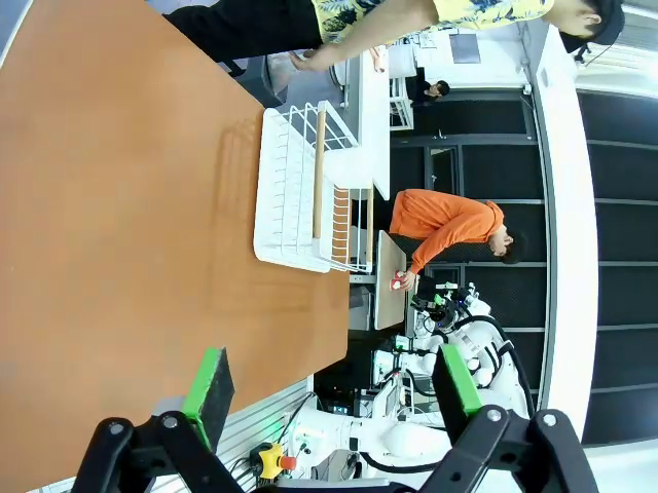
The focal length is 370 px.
<question>i need the depth for the spot at pixel x=89, y=330
(Unit: feet) Number only.</question>
<answer>1.1</answer>
<question>Is it the case that the spot at pixel x=497, y=272 lies farther from the camera than the spot at pixel x=130, y=147? (yes/no)</question>
<answer>Yes</answer>
<question>Depth to the spot at pixel x=477, y=84, please. (Unit: feet) Number only.</question>
<answer>16.0</answer>
<question>Compute the depth of the spot at pixel x=630, y=148 in camera coordinates. (Unit: feet) Number only.</question>
<answer>13.2</answer>
<question>I want to know how far the spot at pixel x=450, y=144 is from the camera. (Unit: feet) Number only.</question>
<answer>17.2</answer>
